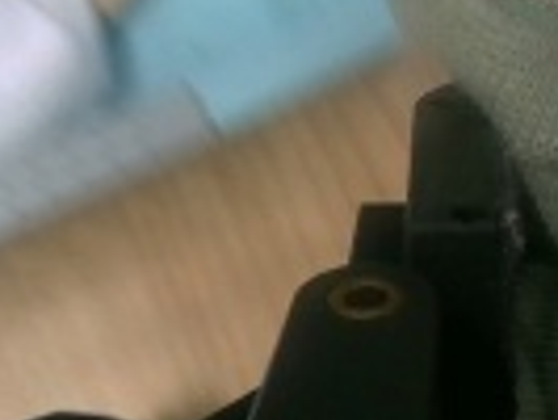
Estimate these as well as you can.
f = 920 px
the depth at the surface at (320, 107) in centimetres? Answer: Approx. 25.1 centimeters.
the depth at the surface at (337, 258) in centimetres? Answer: Approx. 24.6 centimeters.
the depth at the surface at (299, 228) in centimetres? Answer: Approx. 24.7 centimeters.
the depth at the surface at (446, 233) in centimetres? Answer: Approx. 7.6 centimeters.
